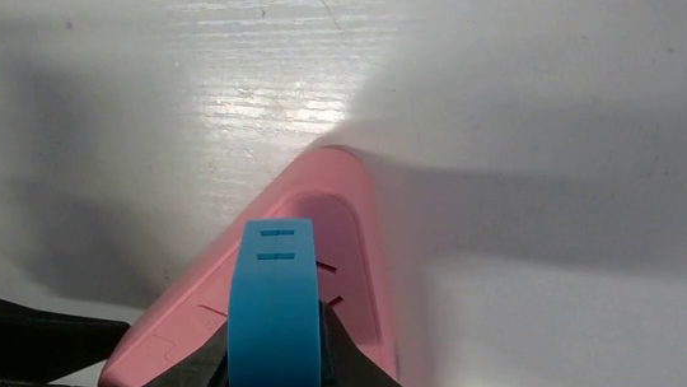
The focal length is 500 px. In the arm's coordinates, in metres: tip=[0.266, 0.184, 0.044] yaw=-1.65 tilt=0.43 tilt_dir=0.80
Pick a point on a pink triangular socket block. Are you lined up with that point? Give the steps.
Pink triangular socket block: at (326, 187)
Where the gripper would land: (324, 249)
Error right in the picture ~ 0.008 m
Error up in the picture ~ 0.038 m
Picture right, in the arm's axes = (cos(yaw), sin(yaw)) = (cos(-1.65), sin(-1.65)) = (-0.079, -0.997)
Picture up, in the arm's axes = (-sin(yaw), cos(yaw)) = (0.997, -0.079)
Move = error right * picture right + error up * picture up = 0.008 * (-0.079, -0.997) + 0.038 * (0.997, -0.079) = (0.037, -0.011) m
Target = tip + move = (0.266, 0.184) + (0.037, -0.011) = (0.303, 0.173) m
Length of the move = sqrt(0.037**2 + (-0.011)**2) = 0.039 m
Lined up (within 0.02 m)? 0.039 >= 0.02, so no
